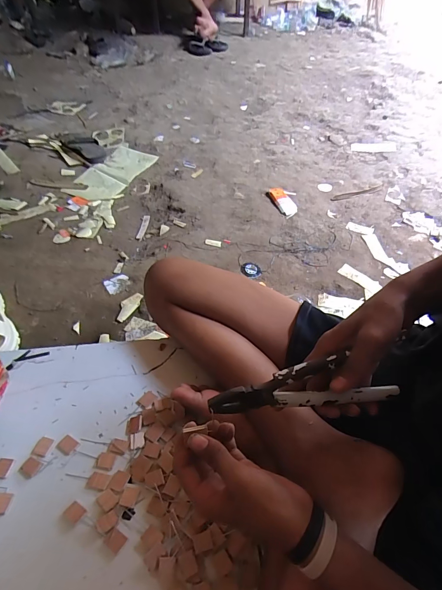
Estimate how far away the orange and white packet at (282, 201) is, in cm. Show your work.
Endpoints: (271, 188), (293, 216)
Physical size ≈ 11.4 cm
Apparent size = √((293 − 271)² + (216 − 188)²) = 36 px
Focal length ≈ 320 px
Depth = focal length × physical size / apparent size = 320 × 11.4 / 36 = 101.3 cm
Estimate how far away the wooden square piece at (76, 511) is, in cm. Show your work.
Endpoints: (82, 504), (66, 522)
Physical size ≈ 3.1 cm
Apparent size = √((82 − 66)² + (522 − 504)²) = 24 px
Depth = focal length × physical size / apparent size = 320 × 3.1 / 24 = 41.3 cm
